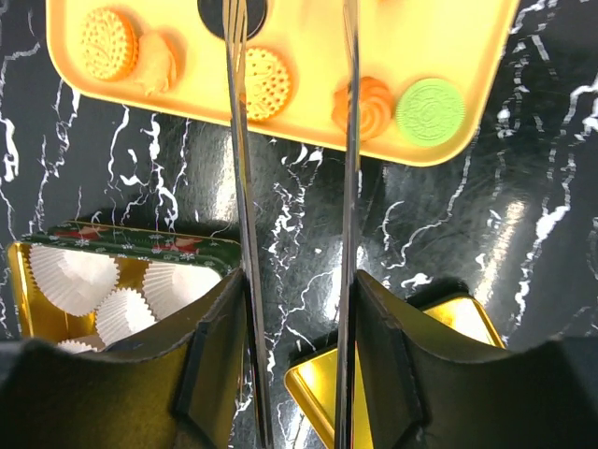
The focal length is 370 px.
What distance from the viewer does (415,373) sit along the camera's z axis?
0.066 meters

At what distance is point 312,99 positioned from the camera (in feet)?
0.843

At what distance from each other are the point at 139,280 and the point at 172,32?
184 millimetres

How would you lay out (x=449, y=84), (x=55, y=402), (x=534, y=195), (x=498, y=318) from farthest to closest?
(x=498, y=318) → (x=534, y=195) → (x=449, y=84) → (x=55, y=402)

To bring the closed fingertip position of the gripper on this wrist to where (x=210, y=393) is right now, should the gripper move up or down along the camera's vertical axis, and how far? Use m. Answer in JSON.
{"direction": "down", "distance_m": 0.022}

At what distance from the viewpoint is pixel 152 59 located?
24.7 centimetres

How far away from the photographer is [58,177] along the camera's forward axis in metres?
0.304

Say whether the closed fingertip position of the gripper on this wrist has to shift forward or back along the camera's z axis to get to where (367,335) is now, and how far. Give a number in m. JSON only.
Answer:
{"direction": "back", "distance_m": 0.037}

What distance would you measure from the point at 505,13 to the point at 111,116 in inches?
11.18

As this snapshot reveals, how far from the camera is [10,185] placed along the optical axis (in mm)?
312

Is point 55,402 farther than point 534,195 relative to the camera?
No

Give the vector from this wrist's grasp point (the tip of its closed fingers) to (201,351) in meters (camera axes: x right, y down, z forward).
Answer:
(-0.021, 0.008, -0.067)

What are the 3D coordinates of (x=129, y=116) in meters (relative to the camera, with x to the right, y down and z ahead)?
(-0.134, -0.087, 0.282)

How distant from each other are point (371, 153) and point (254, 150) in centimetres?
8.7

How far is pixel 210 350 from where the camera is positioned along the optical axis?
0.091 m

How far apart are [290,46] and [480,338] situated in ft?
0.864

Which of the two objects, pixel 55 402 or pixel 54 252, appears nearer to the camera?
pixel 55 402

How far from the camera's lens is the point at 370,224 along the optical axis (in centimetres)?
28.0

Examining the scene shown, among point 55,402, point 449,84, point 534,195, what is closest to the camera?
point 55,402

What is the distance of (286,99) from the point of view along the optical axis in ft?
0.825

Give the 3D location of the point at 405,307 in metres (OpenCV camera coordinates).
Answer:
(0.028, 0.022, 0.100)

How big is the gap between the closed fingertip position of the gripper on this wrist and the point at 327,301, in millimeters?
160

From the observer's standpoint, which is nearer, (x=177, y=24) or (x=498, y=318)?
(x=177, y=24)

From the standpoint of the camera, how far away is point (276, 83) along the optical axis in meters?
0.247

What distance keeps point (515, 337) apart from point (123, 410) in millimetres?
312

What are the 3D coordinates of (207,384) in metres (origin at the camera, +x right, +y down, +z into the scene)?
(-0.023, 0.038, 0.088)

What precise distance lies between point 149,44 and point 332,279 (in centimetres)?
21.6
